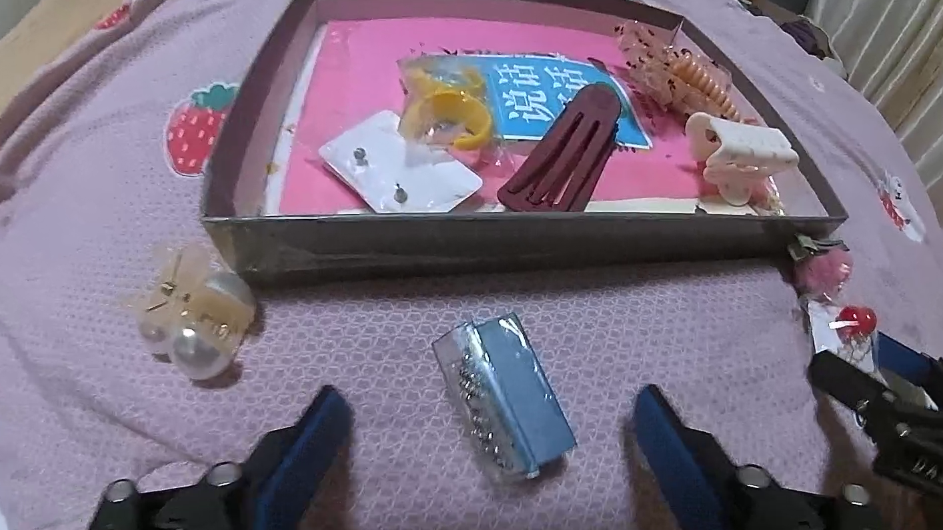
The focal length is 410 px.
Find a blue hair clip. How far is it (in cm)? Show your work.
Location: (503, 397)
Edges: (468, 322), (540, 474)
Size in the image = sqrt((540 - 468)^2 + (474 - 322)^2) = 168 px
Real size ≈ 4.4 cm
Depth = focal length * real size / size in the image = 410 * 4.4 / 168 = 10.7 cm
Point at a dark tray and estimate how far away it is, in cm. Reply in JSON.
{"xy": [487, 244], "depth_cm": 13.0}
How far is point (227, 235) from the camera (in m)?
0.106
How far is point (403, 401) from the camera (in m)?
0.122
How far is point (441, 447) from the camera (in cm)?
11.7
